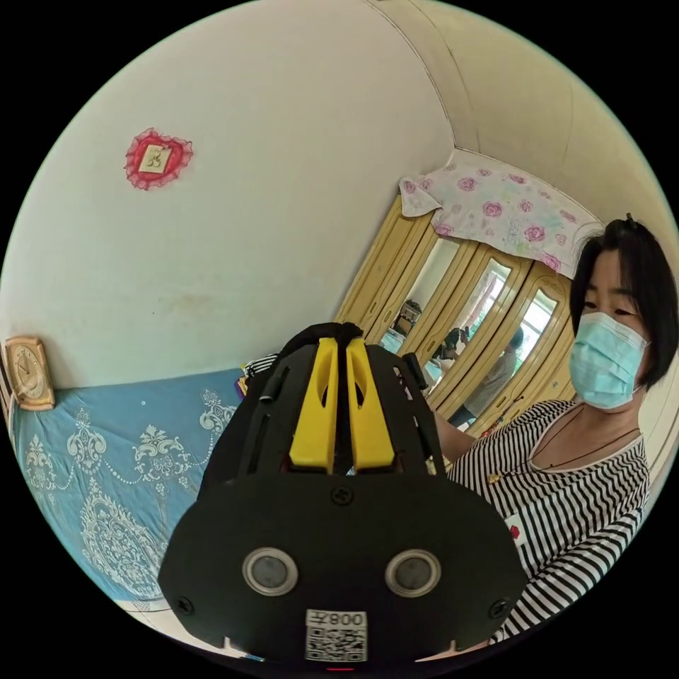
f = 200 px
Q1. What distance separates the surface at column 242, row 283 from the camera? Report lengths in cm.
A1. about 116.8 cm

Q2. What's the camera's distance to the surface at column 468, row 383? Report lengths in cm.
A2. about 144.7 cm

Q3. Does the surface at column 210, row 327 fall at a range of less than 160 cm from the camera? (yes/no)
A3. yes

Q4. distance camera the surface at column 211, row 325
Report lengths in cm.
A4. about 116.5 cm

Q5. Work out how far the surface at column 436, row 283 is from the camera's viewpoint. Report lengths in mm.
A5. about 1583 mm

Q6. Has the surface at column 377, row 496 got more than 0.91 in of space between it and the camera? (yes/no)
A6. yes

